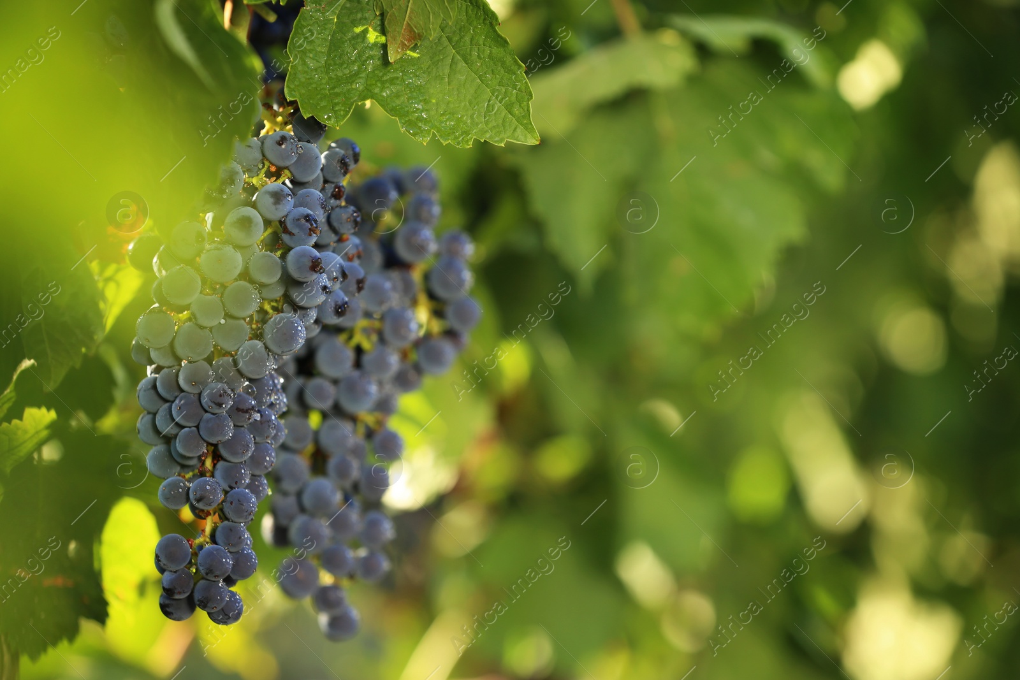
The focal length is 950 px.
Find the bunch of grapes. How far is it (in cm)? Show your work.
Position in the image: (231, 352)
Opposite edges: (178, 617), (271, 111)
Span in the image = sqrt((271 - 178)^2 + (617 - 111)^2) = 514 px
Actual span ≈ 15.9 cm
Depth = focal length * actual span / span in the image = 950 * 15.9 / 514 = 29.4 cm
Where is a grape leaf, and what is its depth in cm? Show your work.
Position in the image: (609, 76)
Opposite edges: (533, 107), (688, 44)
Span in the image = sqrt((688 - 533)^2 + (107 - 44)^2) = 167 px
Actual span ≈ 8.1 cm
Depth = focal length * actual span / span in the image = 950 * 8.1 / 167 = 46.1 cm
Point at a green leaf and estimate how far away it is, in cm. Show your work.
Position in the image: (761, 28)
Opposite edges: (671, 16), (834, 61)
Span in the image = sqrt((834 - 671)^2 + (61 - 16)^2) = 169 px
Actual span ≈ 8.3 cm
Depth = focal length * actual span / span in the image = 950 * 8.3 / 169 = 46.7 cm
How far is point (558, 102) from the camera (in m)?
0.460
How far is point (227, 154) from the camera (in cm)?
29.3
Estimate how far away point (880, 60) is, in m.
0.579
